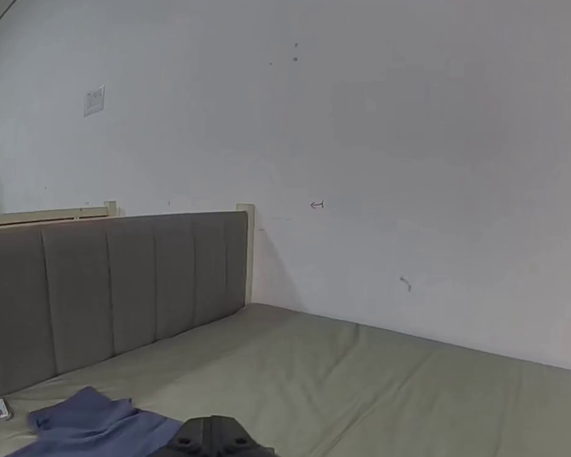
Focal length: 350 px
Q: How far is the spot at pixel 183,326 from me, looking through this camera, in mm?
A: 993 millimetres.
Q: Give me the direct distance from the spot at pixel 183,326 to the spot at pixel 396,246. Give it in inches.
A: 28.5 inches.
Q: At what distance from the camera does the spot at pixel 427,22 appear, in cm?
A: 100.1 centimetres.
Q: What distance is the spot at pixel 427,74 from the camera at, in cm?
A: 102.5 centimetres.
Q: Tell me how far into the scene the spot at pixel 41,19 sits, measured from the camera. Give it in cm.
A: 210.0 centimetres.
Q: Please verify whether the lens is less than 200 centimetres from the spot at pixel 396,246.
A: Yes.
